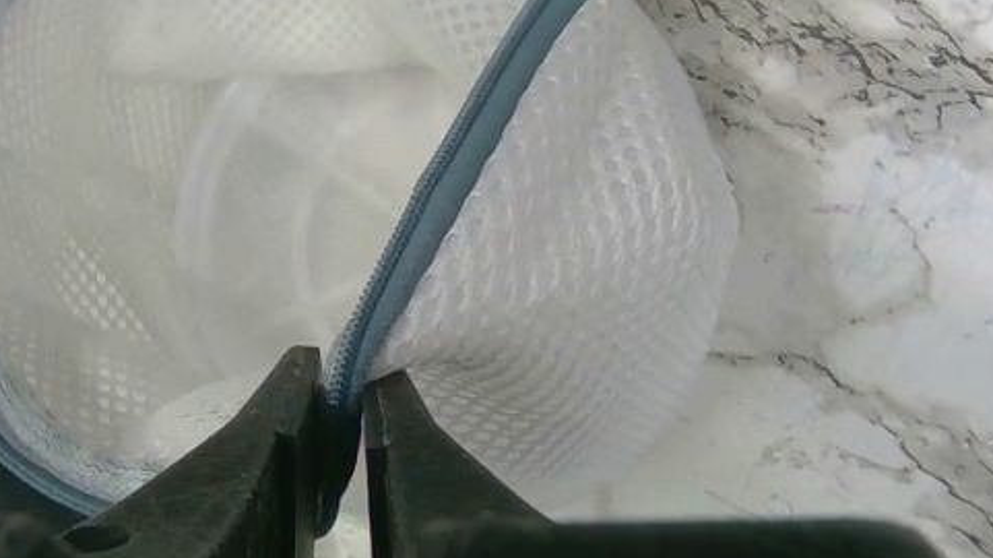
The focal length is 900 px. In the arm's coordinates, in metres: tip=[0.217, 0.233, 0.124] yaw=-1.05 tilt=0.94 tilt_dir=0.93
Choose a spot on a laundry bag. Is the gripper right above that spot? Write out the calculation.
Laundry bag: pixel (304, 118)
Spot straight below the gripper: (546, 303)
Gap right in the image ≈ -0.048 m
Gap up in the image ≈ 0.049 m
Image right, in the arm's axes = (cos(yaw), sin(yaw)) = (cos(-1.05), sin(-1.05)) = (0.498, -0.867)
Image up, in the arm's axes = (-sin(yaw), cos(yaw)) = (0.867, 0.498)
Move = gap right * image right + gap up * image up = -0.048 * (0.498, -0.867) + 0.049 * (0.867, 0.498) = (0.019, 0.066) m
Target = tip + move = (0.217, 0.233) + (0.019, 0.066) = (0.236, 0.299) m
Length of the move = sqrt(0.019^2 + 0.066^2) = 0.069 m
Lined up (within 0.02 m)? 0.069 >= 0.02, so no
